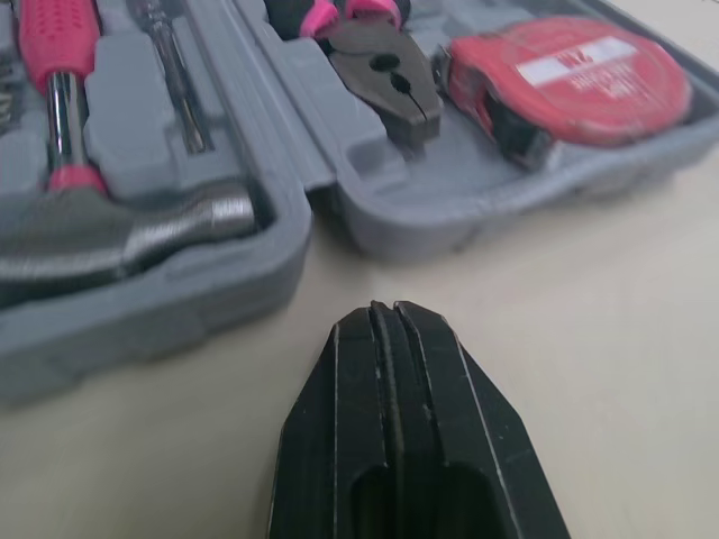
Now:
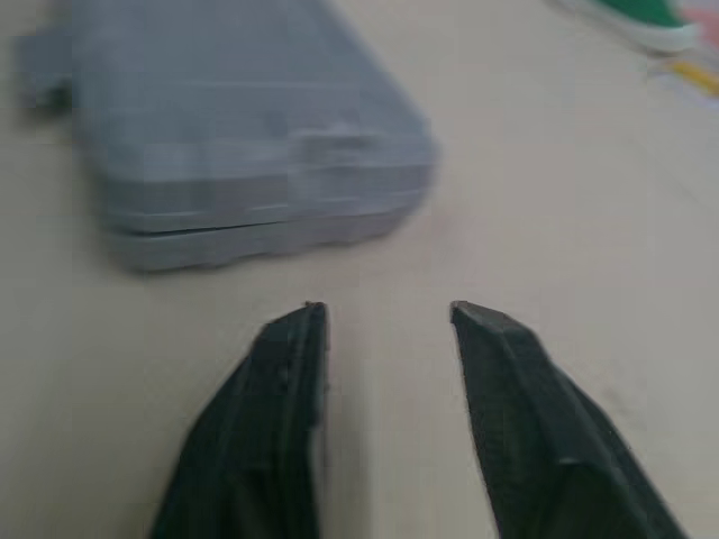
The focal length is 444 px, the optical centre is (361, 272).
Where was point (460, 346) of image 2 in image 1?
on the gripper
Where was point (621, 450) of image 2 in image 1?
on the gripper
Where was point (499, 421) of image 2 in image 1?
on the gripper
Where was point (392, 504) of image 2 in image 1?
out of view
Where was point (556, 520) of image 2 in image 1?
on the gripper
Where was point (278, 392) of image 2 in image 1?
on the gripper
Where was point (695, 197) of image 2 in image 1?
out of view
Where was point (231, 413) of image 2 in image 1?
on the gripper
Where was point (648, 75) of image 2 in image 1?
out of view
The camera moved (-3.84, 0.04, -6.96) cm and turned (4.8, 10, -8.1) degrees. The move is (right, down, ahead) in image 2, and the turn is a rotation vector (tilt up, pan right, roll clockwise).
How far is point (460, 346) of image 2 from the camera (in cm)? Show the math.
In image 1: it moves with the camera, so can't triangulate
Depth by eye ≈ 9.0 cm
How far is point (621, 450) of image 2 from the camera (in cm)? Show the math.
In image 1: it moves with the camera, so can't triangulate
Depth by eye ≈ 6.0 cm
